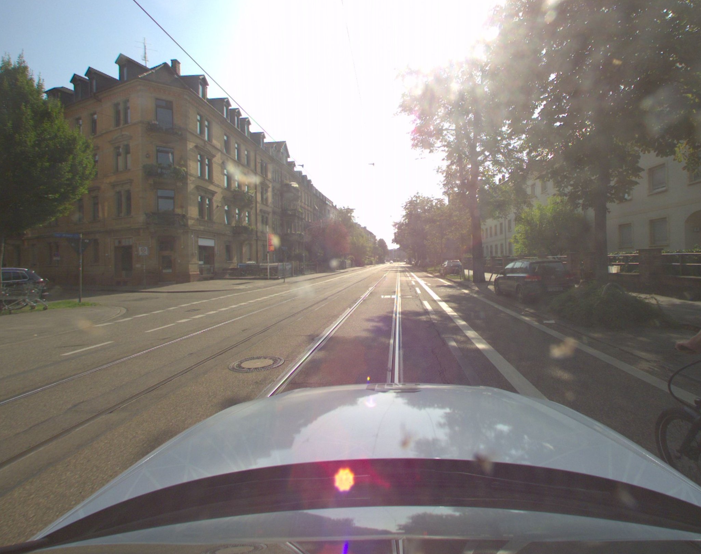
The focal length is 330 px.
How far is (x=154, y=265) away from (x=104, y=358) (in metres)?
23.7

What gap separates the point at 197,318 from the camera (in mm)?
11137

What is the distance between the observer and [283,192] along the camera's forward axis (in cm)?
5023

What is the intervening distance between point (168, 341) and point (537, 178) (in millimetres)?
9396

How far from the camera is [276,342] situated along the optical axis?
7.04 meters

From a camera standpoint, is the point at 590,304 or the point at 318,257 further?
the point at 318,257

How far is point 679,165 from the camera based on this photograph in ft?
24.0

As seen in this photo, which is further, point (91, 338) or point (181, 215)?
point (181, 215)

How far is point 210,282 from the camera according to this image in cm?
3149

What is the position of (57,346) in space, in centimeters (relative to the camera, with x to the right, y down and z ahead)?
(-626, 145, 810)

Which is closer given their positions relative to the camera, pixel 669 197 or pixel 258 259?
pixel 669 197

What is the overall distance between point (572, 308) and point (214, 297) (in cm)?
1647

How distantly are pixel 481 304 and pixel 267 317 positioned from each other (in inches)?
285

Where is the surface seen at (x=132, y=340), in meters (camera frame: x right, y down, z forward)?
(-4.75, 1.35, 8.05)

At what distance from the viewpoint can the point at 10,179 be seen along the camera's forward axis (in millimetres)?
12945

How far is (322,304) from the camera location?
515 inches

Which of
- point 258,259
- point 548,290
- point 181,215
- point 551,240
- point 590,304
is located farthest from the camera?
point 258,259

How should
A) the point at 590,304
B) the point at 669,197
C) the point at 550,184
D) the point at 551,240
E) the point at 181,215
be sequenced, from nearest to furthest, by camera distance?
the point at 590,304 < the point at 550,184 < the point at 669,197 < the point at 551,240 < the point at 181,215

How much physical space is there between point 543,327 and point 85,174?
17.2 m

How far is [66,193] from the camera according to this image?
14.3 metres

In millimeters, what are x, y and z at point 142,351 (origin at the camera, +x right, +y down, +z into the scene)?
(-3884, 1367, 6908)

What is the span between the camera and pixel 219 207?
3360 centimetres

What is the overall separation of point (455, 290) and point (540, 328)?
10.2m
